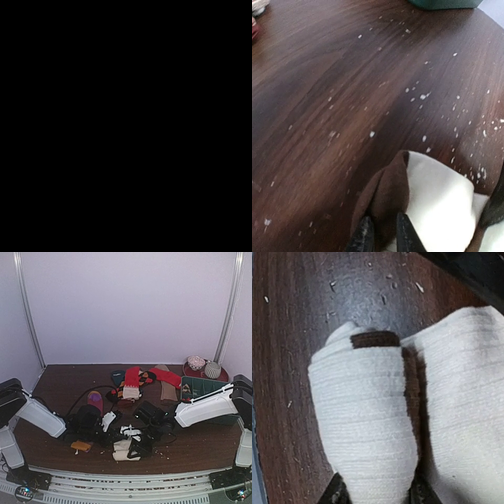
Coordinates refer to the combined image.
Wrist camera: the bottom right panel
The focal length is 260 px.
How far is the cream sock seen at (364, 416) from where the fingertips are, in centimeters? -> 3.4 centimeters.
